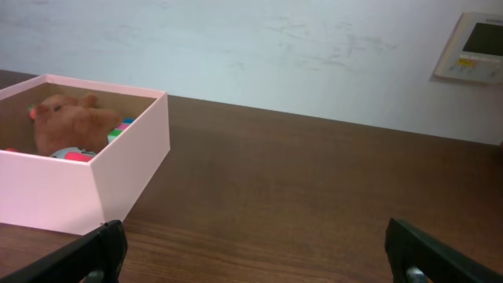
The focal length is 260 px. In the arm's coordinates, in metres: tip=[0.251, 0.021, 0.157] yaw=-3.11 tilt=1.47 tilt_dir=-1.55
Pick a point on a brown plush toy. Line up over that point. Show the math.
Brown plush toy: pixel (75, 125)
Where the gripper would land: below the picture
Offset right in the picture ~ -0.217 m
Offset up in the picture ~ 0.228 m
Picture right, in the arm's axes = (cos(yaw), sin(yaw)) = (cos(-3.11), sin(-3.11)) = (-1.000, -0.032)
Picture up, in the arm's axes = (-sin(yaw), cos(yaw)) = (0.032, -1.000)
Move = offset right * picture right + offset up * picture up = -0.217 * (-1.000, -0.032) + 0.228 * (0.032, -1.000) = (0.224, -0.221) m
Goal = tip + move = (0.251, 0.021) + (0.224, -0.221) = (0.475, -0.200) m
Distance to move = sqrt(0.224**2 + (-0.221)**2) = 0.315 m
Lined up to begin with (within 0.02 m)? 0.315 >= 0.02, so no
